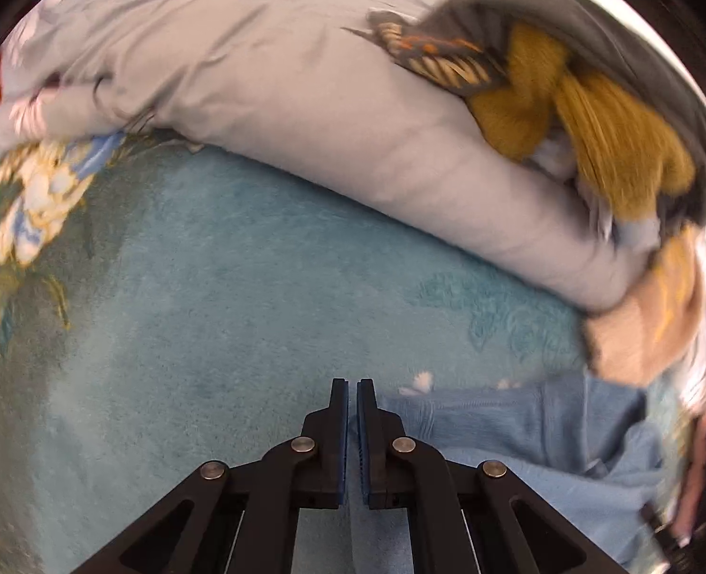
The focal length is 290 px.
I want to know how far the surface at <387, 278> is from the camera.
Somewhere near 0.167 m.
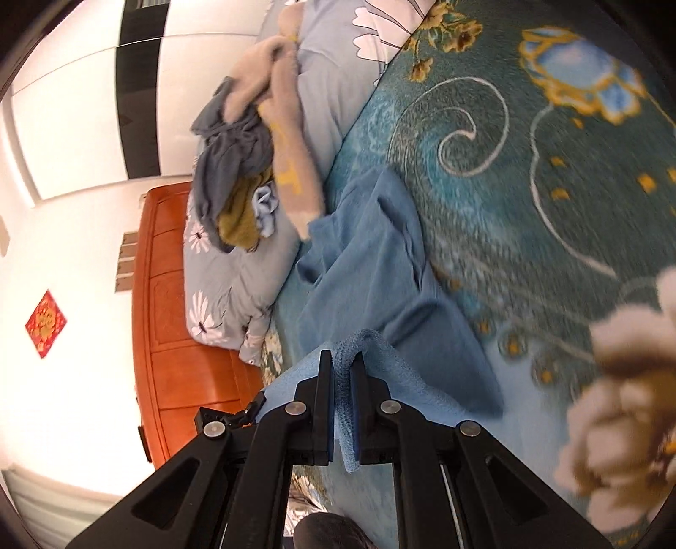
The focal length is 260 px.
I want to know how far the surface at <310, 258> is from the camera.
Somewhere near 0.377 m.
